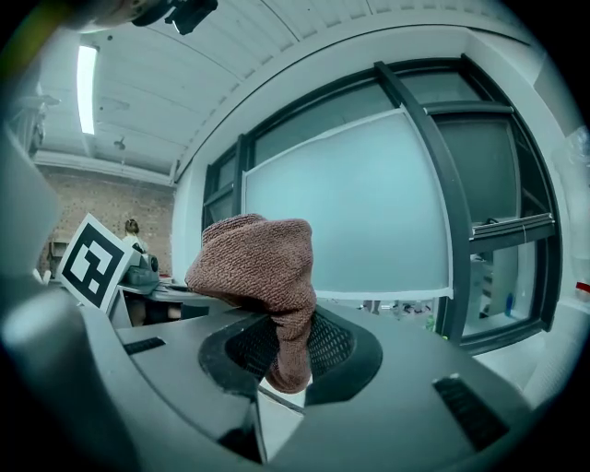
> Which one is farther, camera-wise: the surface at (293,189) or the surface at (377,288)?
surface at (293,189)
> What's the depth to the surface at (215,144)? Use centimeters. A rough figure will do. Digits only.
163
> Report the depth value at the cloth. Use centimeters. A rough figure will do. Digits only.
7
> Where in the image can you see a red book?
Not in view
